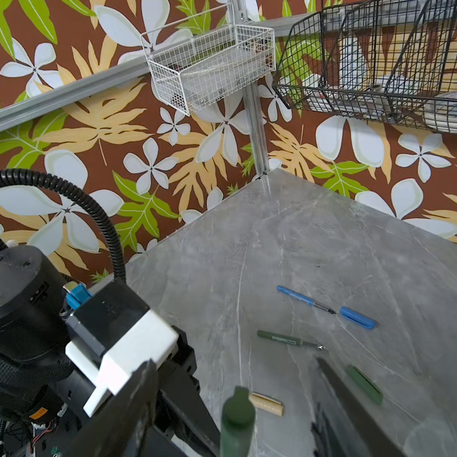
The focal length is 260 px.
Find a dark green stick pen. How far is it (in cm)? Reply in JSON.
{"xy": [282, 338], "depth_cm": 46.6}
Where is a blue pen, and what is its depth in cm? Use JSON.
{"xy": [282, 289], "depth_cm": 54.0}
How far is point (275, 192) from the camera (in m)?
0.797
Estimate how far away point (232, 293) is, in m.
0.572
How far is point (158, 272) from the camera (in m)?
0.675
